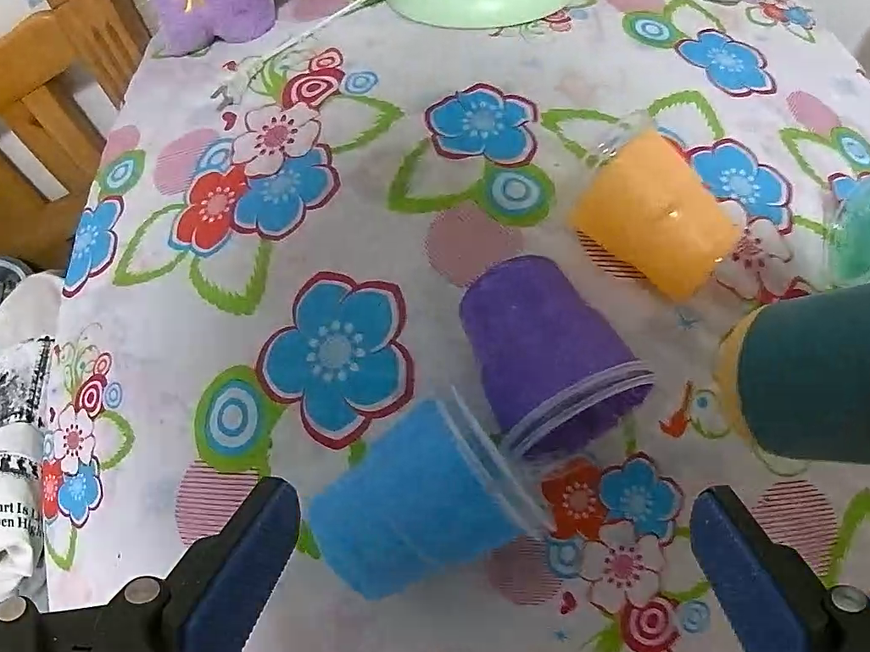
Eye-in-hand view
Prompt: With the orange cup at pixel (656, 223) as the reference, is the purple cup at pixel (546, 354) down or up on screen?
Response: down

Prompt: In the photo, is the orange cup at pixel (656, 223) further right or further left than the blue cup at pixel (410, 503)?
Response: right

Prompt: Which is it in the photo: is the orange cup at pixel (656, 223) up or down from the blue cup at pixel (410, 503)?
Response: up

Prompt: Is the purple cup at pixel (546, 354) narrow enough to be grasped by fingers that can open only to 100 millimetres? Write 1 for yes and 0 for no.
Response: 1

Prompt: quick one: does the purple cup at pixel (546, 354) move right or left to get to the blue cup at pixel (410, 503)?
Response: left

